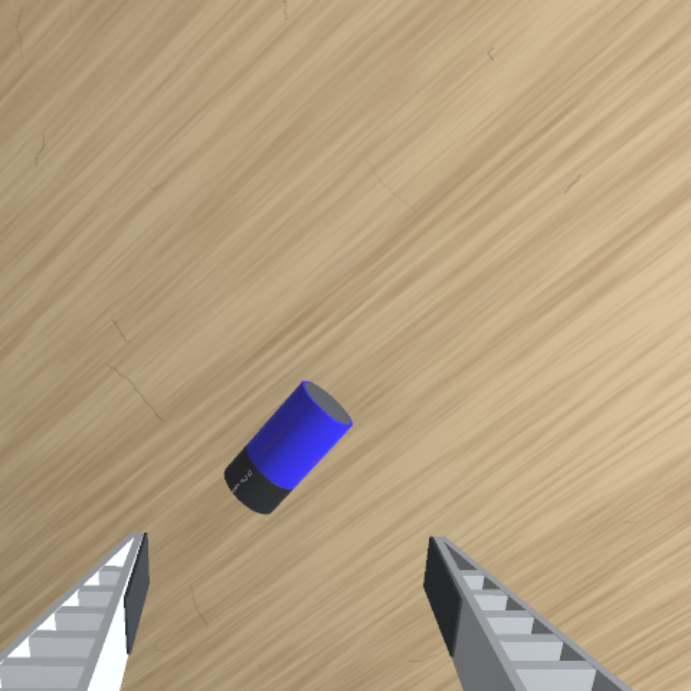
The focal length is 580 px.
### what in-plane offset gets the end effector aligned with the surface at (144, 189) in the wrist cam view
5.0 cm to the left / 9.1 cm up.

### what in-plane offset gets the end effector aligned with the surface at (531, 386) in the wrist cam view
10.4 cm to the right / 1.4 cm up.

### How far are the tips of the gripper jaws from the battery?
~6.8 cm.

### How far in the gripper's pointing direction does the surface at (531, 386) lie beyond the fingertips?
~9.0 cm.

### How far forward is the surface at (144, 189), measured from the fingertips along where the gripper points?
~9.5 cm.

